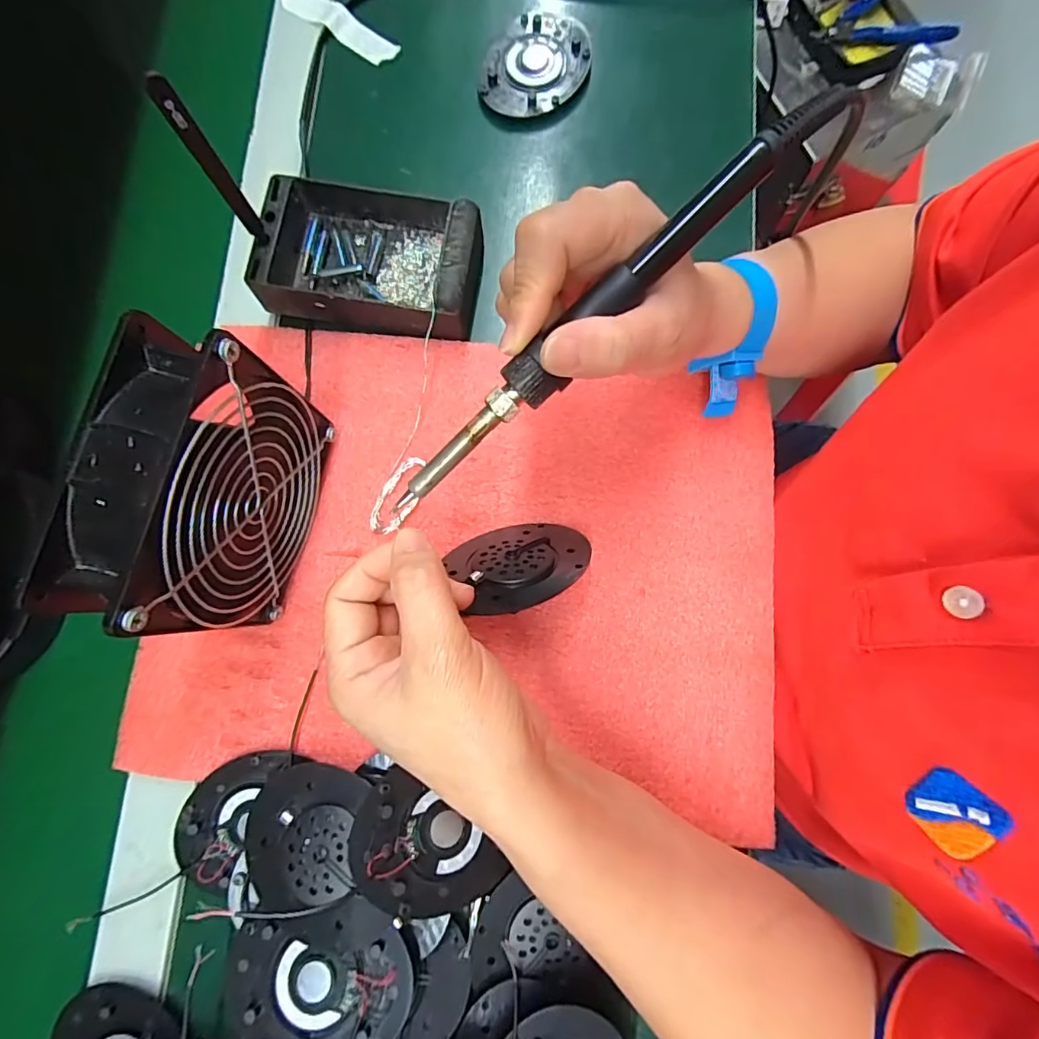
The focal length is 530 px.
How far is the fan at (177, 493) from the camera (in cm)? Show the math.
Edge pixels: (226, 331), (121, 636)
True size ≈ 15.1 cm
Size in the image = sqrt((226 - 121)^2 + (636 - 331)^2) = 323 px
Distance = focal length * true size / size in the image = 530 * 15.1 / 323 = 24.8 cm
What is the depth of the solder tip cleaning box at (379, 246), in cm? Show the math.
Edge pixels: (252, 246), (481, 278)
True size ≈ 13.9 cm
Size in the image = sqrt((481 - 252)^2 + (278 - 246)^2) = 231 px
Distance = focal length * true size / size in the image = 530 * 13.9 / 231 = 31.9 cm
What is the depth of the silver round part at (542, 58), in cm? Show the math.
Edge pixels: (483, 65), (591, 65)
True size ≈ 7.3 cm
Size in the image = 591 - 483 = 108 px
Distance = focal length * true size / size in the image = 530 * 7.3 / 108 = 35.8 cm
